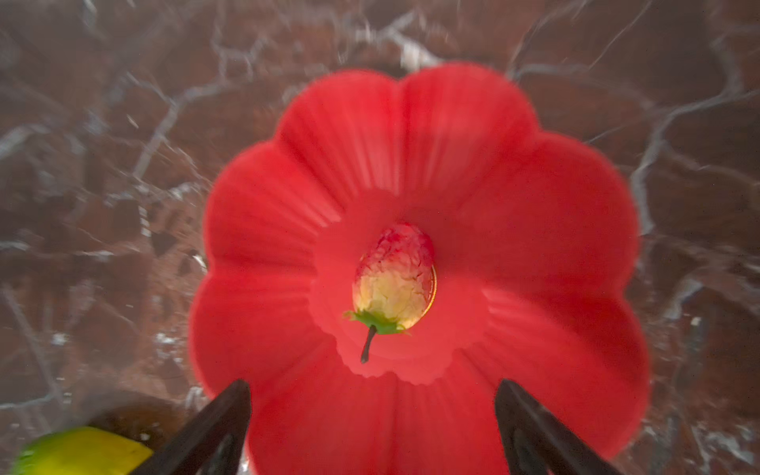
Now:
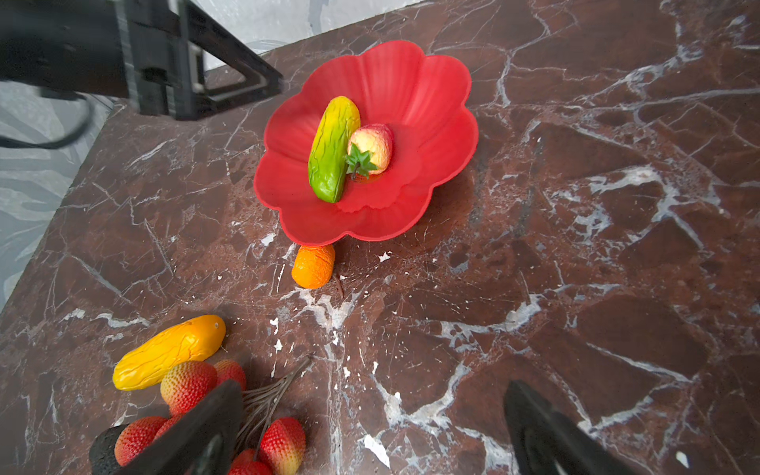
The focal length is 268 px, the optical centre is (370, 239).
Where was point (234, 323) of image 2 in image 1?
out of view
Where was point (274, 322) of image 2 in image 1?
out of view
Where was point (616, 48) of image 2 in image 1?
out of view
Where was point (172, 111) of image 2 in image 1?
out of view
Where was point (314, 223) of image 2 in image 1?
[306, 423]
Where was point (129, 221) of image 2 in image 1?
out of view
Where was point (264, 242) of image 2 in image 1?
hidden
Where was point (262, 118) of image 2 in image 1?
[202, 128]
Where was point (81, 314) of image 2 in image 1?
out of view
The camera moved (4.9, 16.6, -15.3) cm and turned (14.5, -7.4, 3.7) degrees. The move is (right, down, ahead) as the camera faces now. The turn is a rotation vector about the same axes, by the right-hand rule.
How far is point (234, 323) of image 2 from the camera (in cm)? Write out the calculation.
In image 1: out of view, so can't triangulate
Depth by eye ≈ 31.2 cm
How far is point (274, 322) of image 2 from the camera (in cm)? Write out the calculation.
In image 1: out of view, so can't triangulate
Depth by eye ≈ 29.6 cm
